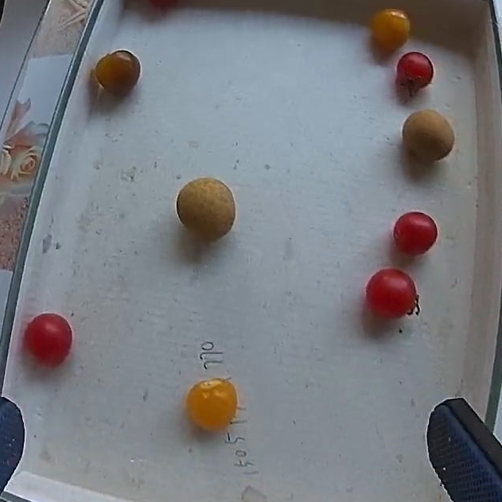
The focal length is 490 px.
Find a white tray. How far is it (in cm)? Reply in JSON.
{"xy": [261, 91], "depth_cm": 24.1}
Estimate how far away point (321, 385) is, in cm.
21.2
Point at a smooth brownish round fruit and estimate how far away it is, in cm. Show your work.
Location: (204, 206)
Endpoints: (184, 185), (229, 230)
Apparent size = √((229 − 184)² + (230 − 185)²) = 64 px
Physical size ≈ 2.7 cm
Distance = focal length × physical size ÷ apparent size = 490 × 2.7 ÷ 64 = 20.7 cm
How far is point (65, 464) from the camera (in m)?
0.214
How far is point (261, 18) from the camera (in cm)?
25.0
